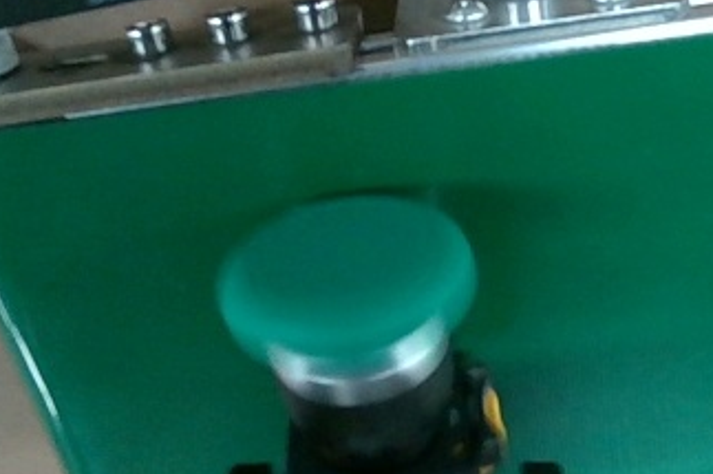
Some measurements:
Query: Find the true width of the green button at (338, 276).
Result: Somewhere near 4.2 centimetres.
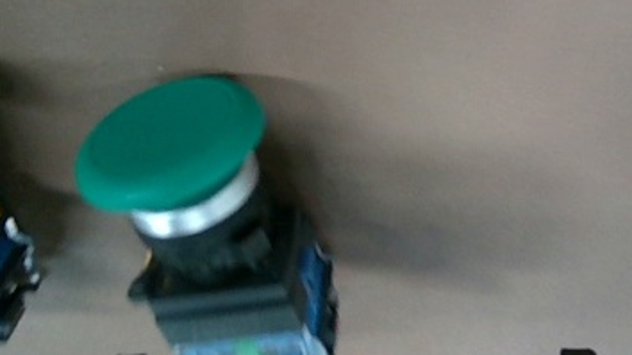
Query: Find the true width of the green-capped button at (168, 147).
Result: Somewhere near 3.8 centimetres.
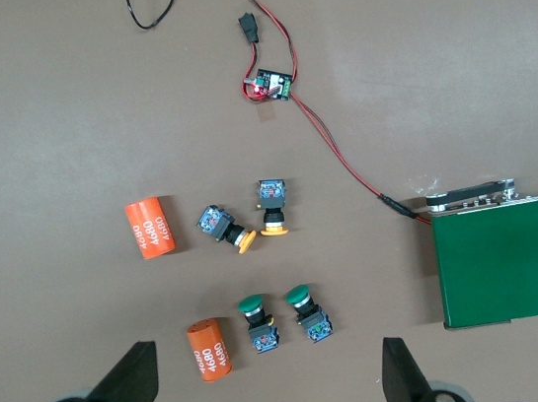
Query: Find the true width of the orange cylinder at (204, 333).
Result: Somewhere near 4.2 centimetres.
